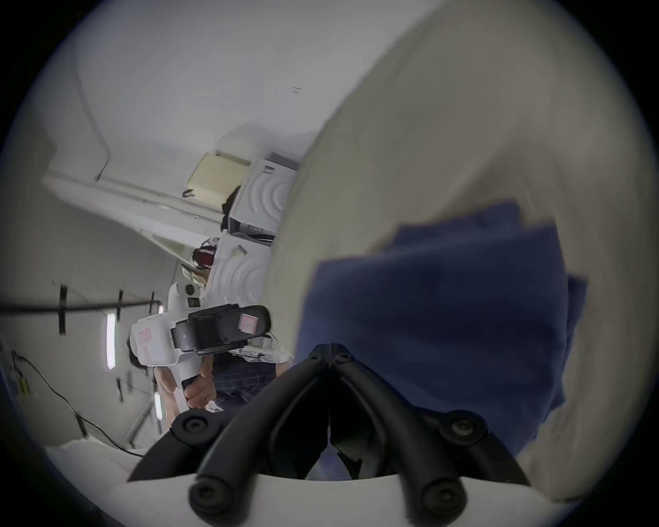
<question>Which has the larger distance to the camera, the point at (252, 253) or the point at (487, 307)?</question>
<answer>the point at (252, 253)</answer>
<question>Compute the depth of the point at (312, 163) in camera coordinates.</question>
<answer>0.755 metres</answer>
<question>Determine whether the point at (297, 212) is positioned at a distance of less than 2 metres from the camera.</question>
<answer>yes</answer>
<question>How far does the camera sit from the point at (168, 329)?</question>
<answer>0.174 metres</answer>
<question>Can you tell how far the point at (376, 98) is from the camera?</question>
<answer>0.312 metres</answer>
